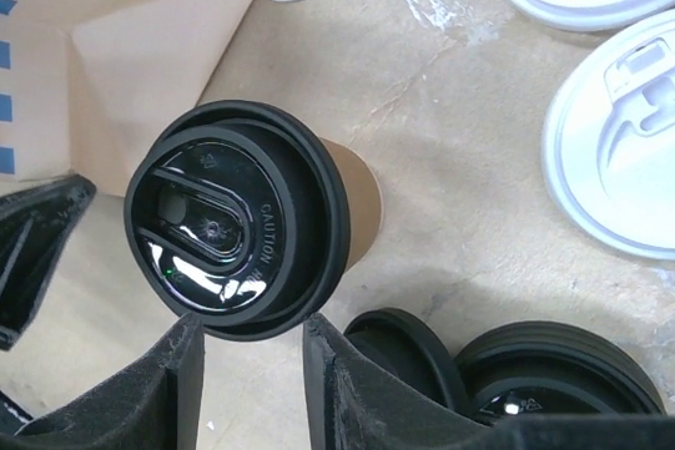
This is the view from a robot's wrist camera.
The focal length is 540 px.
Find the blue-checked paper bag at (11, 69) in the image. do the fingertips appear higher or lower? lower
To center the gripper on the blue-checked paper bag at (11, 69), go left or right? left
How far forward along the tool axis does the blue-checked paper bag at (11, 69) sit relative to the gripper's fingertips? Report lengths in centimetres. 12.8
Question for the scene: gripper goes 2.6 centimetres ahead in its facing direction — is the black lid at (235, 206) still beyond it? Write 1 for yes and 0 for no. 1
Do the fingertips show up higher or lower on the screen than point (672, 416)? higher
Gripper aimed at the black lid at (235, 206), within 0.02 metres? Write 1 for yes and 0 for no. 1
